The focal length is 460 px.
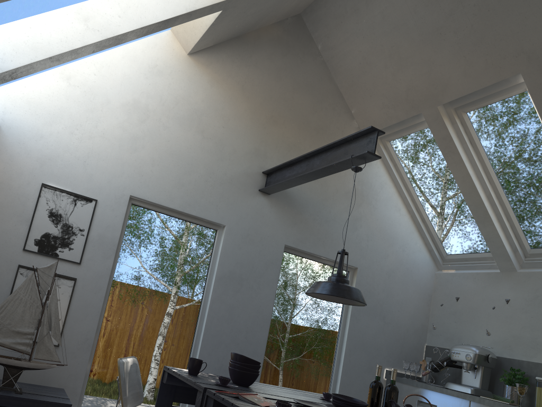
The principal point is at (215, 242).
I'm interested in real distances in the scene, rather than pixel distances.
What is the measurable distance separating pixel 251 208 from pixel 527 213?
8.78 feet

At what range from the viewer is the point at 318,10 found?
4.91m

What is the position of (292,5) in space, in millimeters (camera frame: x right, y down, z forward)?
(823, -2390, 4664)

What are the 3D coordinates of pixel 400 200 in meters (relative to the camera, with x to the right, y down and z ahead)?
(2.23, -0.51, 5.51)

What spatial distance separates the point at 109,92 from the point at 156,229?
4.27 ft

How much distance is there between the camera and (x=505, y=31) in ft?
12.0

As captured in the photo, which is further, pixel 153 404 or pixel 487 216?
pixel 487 216

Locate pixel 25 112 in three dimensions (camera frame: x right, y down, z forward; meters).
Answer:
(-1.56, -1.09, 3.87)

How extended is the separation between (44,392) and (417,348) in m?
4.16

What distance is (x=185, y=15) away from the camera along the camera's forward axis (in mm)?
3476

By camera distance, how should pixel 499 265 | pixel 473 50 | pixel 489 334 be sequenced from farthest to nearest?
pixel 499 265 > pixel 489 334 > pixel 473 50

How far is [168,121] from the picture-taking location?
4.38 m

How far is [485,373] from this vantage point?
15.0ft

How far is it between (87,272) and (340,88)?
3482 mm

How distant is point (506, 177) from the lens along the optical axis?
447 centimetres

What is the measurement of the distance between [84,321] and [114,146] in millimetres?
1561

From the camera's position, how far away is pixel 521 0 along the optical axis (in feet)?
11.3

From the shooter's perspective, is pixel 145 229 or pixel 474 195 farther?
pixel 474 195

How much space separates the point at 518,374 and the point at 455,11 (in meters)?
3.27

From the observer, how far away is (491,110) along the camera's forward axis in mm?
4235

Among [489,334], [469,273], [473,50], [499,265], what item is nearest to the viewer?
[473,50]

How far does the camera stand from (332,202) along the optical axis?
5093mm
